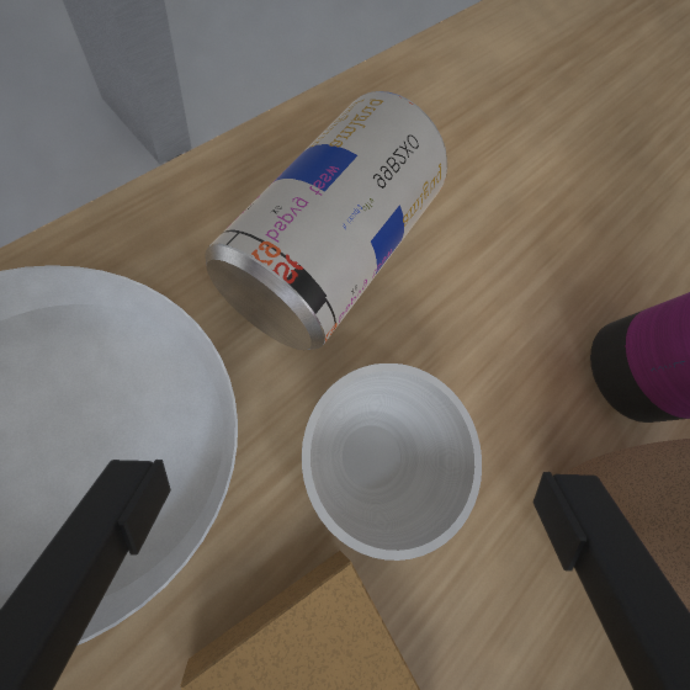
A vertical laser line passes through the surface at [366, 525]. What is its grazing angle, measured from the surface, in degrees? 30°
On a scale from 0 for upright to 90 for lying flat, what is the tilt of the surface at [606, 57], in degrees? 90°
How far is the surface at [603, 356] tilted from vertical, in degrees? 0°
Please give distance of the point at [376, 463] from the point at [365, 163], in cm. 14.3 centimeters
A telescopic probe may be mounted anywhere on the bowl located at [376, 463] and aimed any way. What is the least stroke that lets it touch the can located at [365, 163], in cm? 1.8 centimeters
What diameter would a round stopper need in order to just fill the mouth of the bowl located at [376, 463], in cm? 7.3 centimeters
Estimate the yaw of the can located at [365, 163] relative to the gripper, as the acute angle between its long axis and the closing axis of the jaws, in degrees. 57°
